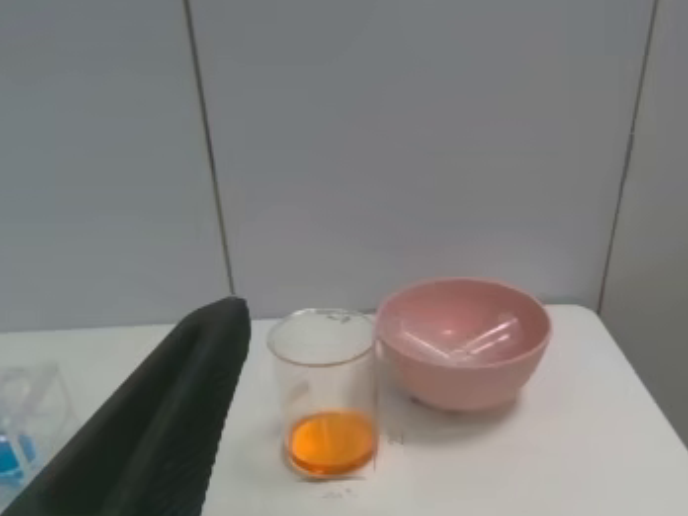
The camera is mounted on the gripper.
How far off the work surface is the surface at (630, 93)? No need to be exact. Its height is 22 centimetres.
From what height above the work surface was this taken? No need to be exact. It's 35 centimetres up.
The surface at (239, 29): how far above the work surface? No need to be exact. Its height is 28 centimetres.
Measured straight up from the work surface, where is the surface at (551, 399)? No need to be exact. Its height is 0 centimetres.
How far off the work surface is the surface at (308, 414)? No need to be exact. It's 6 centimetres up.
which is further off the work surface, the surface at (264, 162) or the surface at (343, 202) It's the surface at (264, 162).
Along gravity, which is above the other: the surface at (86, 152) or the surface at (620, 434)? The surface at (86, 152) is higher.
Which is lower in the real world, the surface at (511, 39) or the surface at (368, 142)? The surface at (368, 142) is lower.
